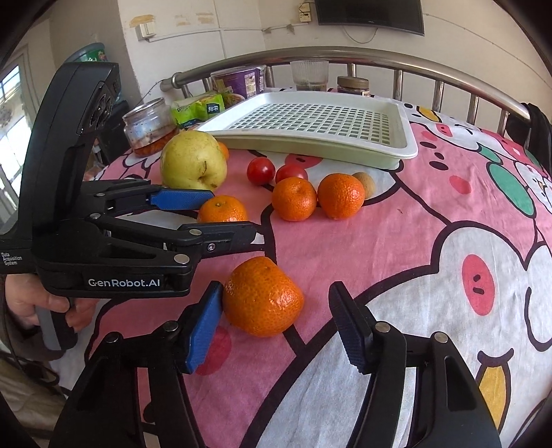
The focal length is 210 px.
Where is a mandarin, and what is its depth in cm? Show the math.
Position in the image: (222, 209)
Edge pixels: (199, 209), (245, 207)
Size in pixels = √((245 - 199)² + (209 - 207)²) = 46 px
Actual size ≈ 3.6 cm
Depth = focal length × actual size / size in pixels = 210 × 3.6 / 46 = 16.4 cm
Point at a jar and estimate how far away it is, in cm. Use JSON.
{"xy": [148, 126], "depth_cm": 31.5}
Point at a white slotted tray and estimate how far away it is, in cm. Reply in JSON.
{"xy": [407, 145], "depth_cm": 18.6}
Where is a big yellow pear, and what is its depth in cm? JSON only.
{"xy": [193, 162], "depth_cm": 17.4}
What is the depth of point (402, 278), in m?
0.129
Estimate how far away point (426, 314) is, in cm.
10.7
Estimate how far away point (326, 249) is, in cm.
15.6
